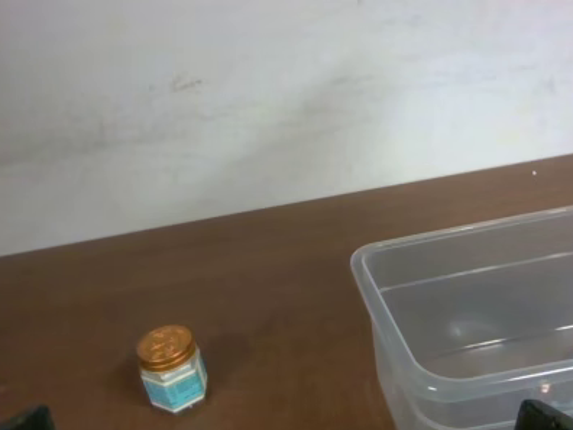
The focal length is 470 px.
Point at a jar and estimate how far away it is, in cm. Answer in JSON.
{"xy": [174, 375], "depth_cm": 31.5}
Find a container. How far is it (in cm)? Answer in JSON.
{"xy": [572, 306], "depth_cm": 34.0}
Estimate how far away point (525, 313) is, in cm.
33.9
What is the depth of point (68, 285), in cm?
51.5
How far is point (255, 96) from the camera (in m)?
0.557
